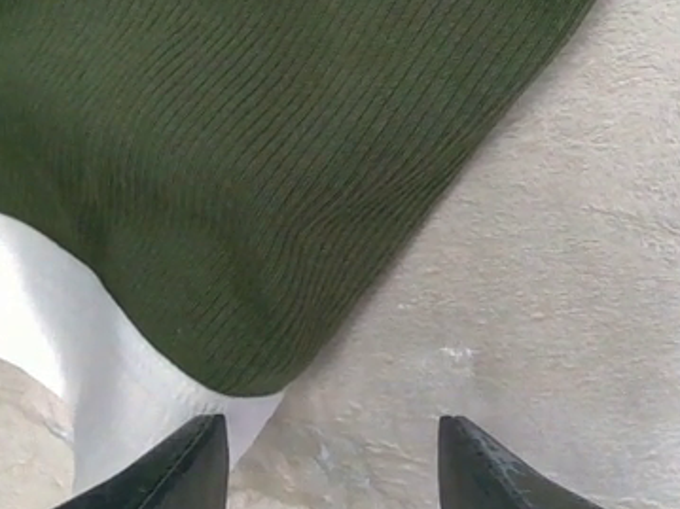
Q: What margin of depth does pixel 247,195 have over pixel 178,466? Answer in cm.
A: 4.1 cm.
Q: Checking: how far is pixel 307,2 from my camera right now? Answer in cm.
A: 13.8 cm.
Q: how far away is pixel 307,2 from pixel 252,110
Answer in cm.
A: 2.1 cm.
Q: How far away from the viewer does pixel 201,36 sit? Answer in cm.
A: 14.4 cm.
